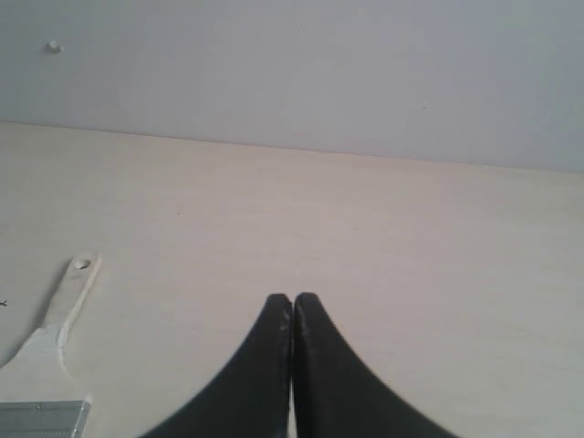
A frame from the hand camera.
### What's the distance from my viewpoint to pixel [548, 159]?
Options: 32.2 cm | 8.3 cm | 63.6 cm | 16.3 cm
63.6 cm

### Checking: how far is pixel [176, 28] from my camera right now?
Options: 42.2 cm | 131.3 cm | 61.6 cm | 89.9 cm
61.6 cm

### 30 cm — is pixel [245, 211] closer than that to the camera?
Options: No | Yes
No

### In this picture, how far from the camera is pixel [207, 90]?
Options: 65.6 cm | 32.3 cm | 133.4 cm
65.6 cm

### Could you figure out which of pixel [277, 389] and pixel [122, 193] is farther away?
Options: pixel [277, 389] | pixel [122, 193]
pixel [122, 193]

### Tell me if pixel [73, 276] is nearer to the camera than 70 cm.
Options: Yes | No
Yes

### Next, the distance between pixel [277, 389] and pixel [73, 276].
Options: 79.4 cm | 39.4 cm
39.4 cm

